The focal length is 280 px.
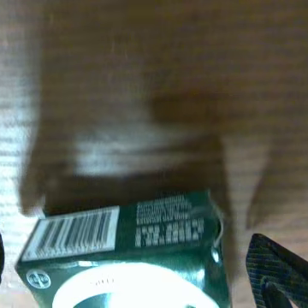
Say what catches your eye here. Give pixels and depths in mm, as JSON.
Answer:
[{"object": "green box", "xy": [127, 235], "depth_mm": 79}]

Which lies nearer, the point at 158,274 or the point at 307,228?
the point at 158,274

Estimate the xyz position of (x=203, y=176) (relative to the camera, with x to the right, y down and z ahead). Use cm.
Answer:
(1.7, 0.8, 9.6)

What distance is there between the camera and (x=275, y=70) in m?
0.08

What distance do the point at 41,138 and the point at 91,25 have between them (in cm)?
3.9

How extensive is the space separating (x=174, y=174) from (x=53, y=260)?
0.152ft

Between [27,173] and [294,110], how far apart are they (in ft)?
0.29

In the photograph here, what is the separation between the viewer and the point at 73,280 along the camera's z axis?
0.254 ft

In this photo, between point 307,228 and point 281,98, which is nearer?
point 281,98

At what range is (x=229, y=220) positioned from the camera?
10.5 centimetres

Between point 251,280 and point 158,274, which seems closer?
point 158,274

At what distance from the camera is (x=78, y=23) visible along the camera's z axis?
73 millimetres

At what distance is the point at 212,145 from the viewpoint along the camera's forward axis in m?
0.09

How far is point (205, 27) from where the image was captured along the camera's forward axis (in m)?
0.07

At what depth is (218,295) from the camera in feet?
0.26

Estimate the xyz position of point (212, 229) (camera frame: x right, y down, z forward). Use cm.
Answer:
(1.6, 2.1, 7.8)

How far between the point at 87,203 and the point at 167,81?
2.04 inches

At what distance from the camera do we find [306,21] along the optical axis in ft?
0.25
